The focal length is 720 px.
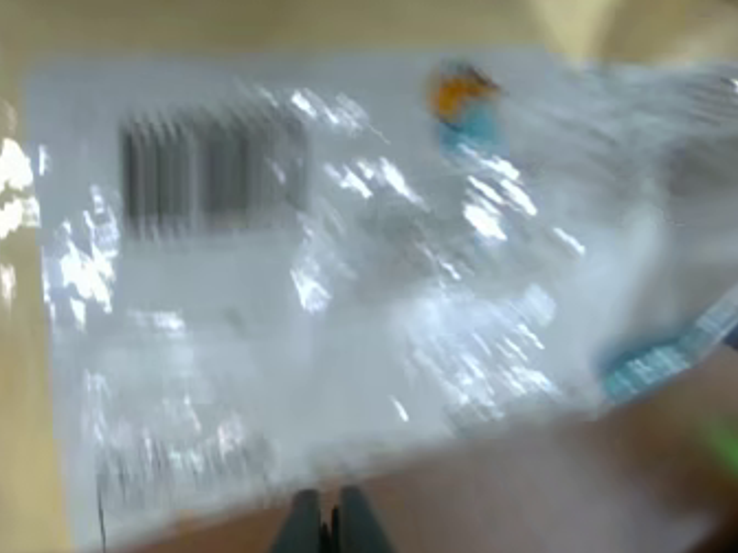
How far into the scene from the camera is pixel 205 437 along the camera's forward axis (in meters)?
0.143

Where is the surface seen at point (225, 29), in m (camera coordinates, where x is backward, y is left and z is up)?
(-0.111, 0.023, 0.039)

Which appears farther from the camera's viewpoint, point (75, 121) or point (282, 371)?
point (282, 371)

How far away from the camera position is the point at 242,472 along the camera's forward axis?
153 millimetres

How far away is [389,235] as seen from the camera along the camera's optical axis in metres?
0.143

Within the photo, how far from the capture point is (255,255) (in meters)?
0.129

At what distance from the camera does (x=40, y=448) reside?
0.128 m

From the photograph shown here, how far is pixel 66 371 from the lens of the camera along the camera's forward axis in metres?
0.123

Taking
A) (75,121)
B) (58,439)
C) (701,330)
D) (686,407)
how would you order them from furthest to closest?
(686,407), (701,330), (58,439), (75,121)

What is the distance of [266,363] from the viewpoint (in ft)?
0.467

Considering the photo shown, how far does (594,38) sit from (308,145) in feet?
0.232

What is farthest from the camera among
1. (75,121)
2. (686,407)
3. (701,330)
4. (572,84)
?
(686,407)

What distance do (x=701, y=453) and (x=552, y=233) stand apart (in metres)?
0.195

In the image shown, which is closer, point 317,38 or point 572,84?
point 317,38

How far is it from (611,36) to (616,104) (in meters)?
0.015

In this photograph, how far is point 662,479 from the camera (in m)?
0.304

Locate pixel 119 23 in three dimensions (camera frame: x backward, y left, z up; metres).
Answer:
(-0.103, 0.037, 0.037)

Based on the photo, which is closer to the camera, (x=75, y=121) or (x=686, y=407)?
(x=75, y=121)

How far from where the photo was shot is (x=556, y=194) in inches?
6.36

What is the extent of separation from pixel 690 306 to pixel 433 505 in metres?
0.102

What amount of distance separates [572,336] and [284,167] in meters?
0.098

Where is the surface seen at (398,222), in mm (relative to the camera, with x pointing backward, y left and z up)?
(-142, -6, 11)

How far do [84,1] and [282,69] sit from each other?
3.2 centimetres
